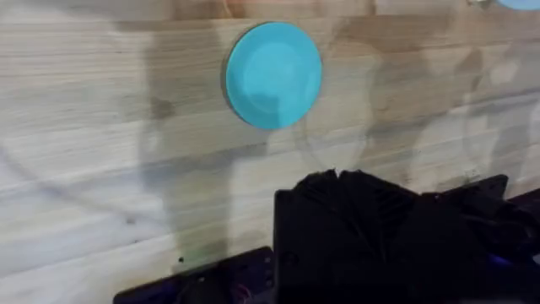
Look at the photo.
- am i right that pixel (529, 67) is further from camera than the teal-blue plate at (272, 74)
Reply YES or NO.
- YES.
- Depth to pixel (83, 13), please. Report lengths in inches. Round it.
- Depth: 10 inches.
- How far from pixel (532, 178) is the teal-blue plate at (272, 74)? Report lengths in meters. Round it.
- It's about 0.65 meters.
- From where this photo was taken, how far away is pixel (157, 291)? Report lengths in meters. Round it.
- About 0.37 meters from the camera.
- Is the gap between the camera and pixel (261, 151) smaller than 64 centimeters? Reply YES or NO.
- YES.
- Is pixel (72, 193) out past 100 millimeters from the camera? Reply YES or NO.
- YES.
